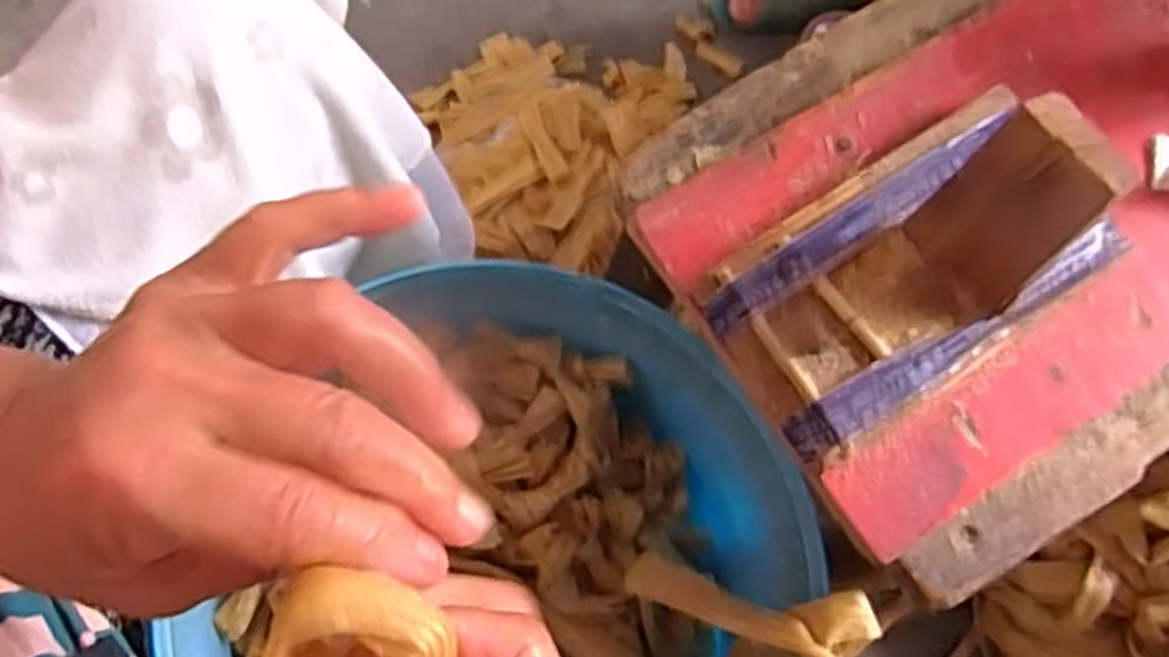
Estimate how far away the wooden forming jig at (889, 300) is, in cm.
35.7
